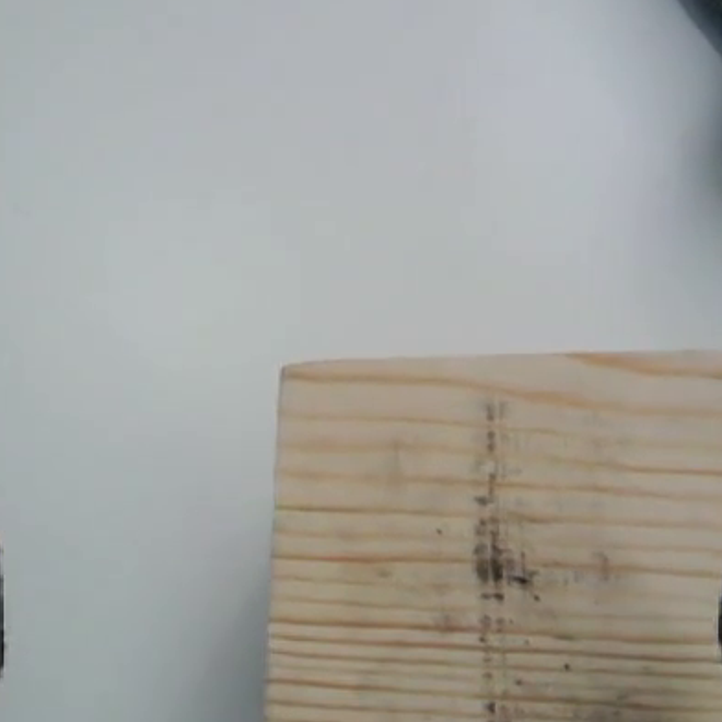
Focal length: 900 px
Looking at the image, does the wooden cube near x=507, y=507 sit to the right of the end effector?
Yep

What's the camera's distance to the wooden cube near x=507, y=507 (centimetres)? Roughly is fine. Digits only.
15

